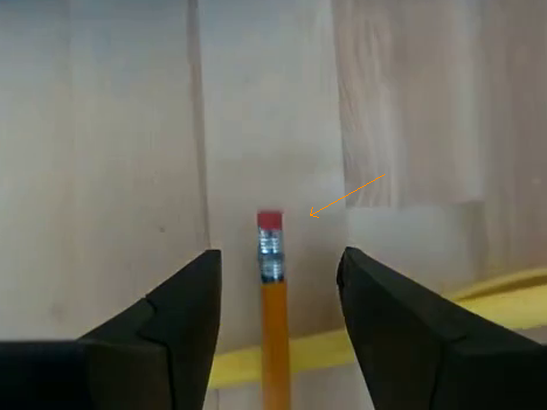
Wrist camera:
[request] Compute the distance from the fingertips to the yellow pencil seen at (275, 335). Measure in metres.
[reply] About 0.023 meters.
